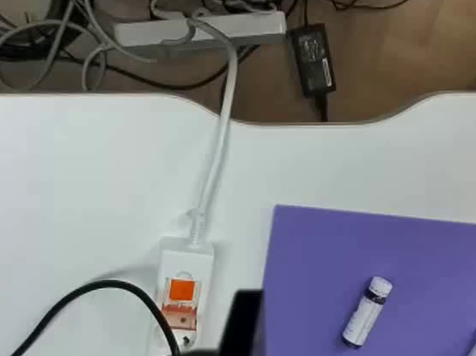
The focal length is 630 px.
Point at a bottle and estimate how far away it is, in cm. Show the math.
Pixel: (370, 305)
Opposite edges: (349, 346), (384, 279)
Span in the image = √((384 - 349)² + (346 - 279)²) = 76 px
Actual span ≈ 8.1 cm
Distance from the camera = focal length · actual span / span in the image = 630 · 8.1 / 76 = 67.1 cm
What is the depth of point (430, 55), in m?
1.359
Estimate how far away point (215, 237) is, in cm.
61.9
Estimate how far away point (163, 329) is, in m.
0.600
